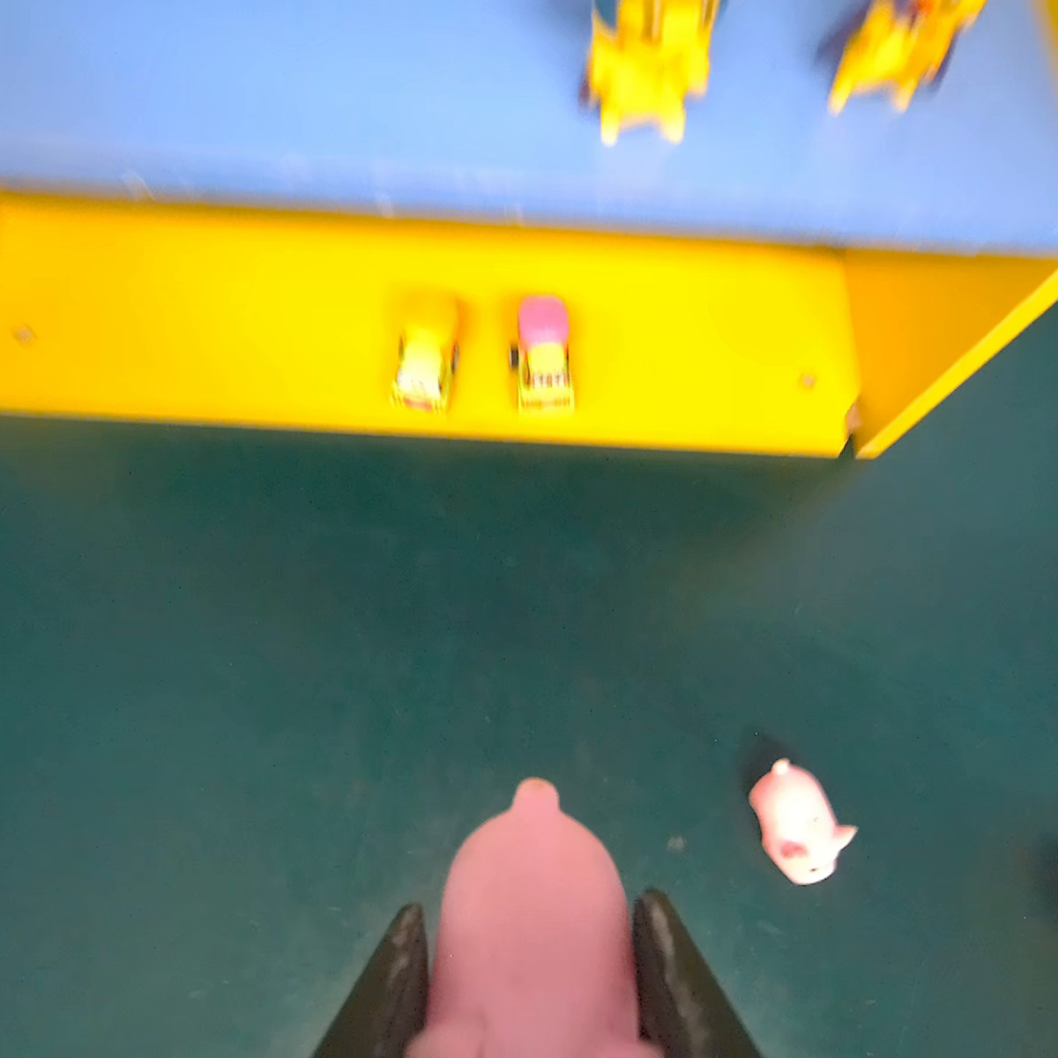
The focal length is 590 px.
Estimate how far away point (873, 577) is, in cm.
31.6
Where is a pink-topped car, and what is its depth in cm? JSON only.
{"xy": [541, 324], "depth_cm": 29.5}
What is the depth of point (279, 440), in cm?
31.5
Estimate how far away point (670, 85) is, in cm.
17.3
